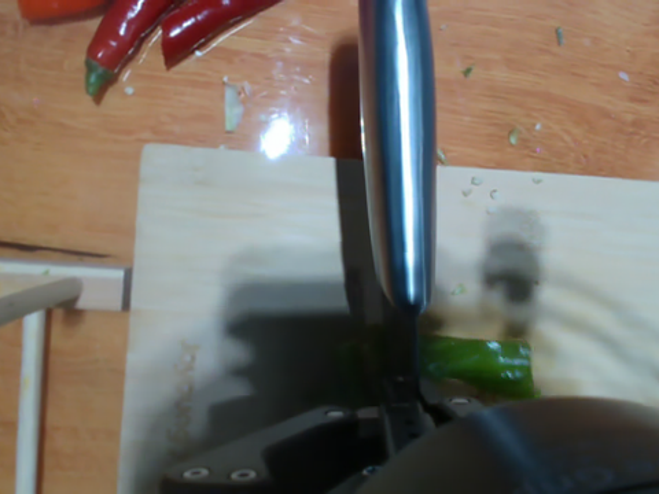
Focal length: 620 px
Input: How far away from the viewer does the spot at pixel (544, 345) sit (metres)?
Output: 0.288 m
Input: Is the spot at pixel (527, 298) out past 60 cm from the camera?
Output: no
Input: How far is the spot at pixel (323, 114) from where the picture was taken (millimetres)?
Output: 293 mm
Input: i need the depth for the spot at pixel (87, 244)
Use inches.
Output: 11.2 in
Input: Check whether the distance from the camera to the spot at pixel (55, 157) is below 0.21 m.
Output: no
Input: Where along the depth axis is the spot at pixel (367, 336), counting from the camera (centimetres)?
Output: 27.9 cm
